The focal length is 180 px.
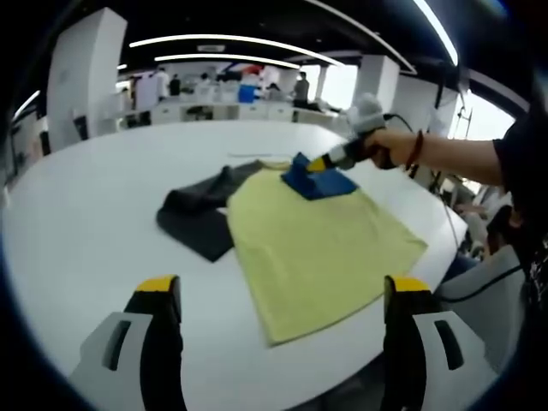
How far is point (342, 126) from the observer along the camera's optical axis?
8.273 feet

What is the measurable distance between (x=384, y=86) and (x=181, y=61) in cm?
621.7

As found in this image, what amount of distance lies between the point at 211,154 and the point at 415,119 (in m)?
4.96

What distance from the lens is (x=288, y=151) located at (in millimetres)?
638

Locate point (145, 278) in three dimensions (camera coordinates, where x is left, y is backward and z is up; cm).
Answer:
(17.7, -17.5, -10.2)

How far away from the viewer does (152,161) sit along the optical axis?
17.48 inches

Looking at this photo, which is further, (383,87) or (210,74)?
(210,74)

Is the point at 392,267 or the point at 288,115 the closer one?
the point at 392,267

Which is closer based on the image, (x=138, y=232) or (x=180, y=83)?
(x=138, y=232)

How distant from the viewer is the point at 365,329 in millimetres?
167

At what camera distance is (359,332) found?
0.16 m

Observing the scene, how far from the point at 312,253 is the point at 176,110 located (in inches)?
92.12

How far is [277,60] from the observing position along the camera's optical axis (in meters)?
5.14

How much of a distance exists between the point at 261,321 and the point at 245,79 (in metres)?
6.40

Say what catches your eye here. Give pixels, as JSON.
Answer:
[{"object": "window", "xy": [485, 124]}, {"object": "worktop", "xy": [94, 231]}]

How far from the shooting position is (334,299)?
204 mm

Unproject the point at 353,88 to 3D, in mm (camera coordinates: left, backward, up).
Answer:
(-2083, -4204, 3243)

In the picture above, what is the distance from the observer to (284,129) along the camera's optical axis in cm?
95.2
